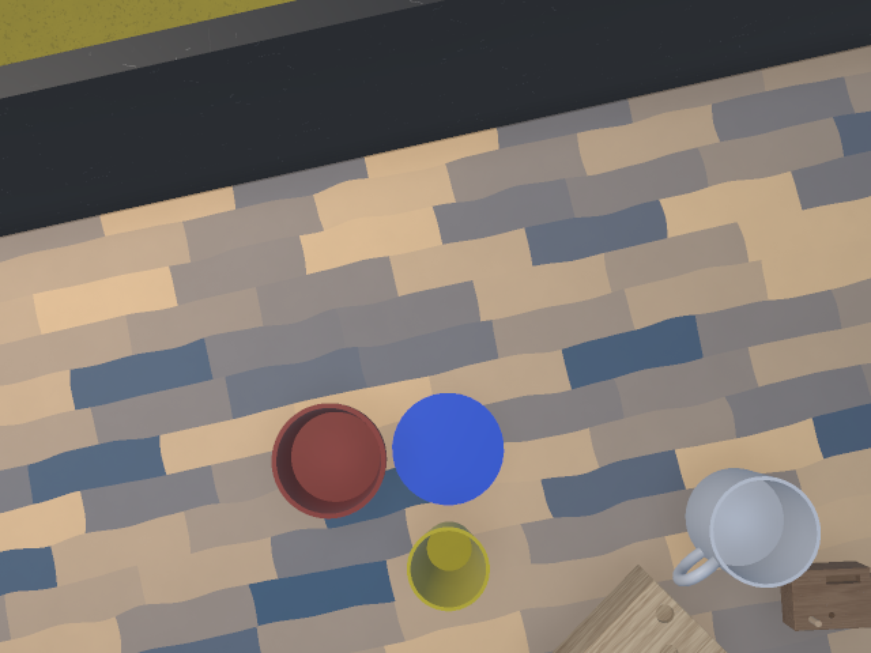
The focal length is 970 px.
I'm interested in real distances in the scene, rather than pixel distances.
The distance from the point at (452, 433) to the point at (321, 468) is 12.3cm.
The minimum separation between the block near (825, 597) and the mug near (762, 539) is 1.1cm.
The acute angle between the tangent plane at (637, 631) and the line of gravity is 90 degrees.
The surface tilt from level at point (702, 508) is 90 degrees.
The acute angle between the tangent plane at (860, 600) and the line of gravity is 90 degrees.
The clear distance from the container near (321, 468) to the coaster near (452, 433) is 0.7cm.
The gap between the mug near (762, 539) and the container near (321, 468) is 26.2cm.
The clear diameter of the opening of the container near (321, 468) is 9.0cm.
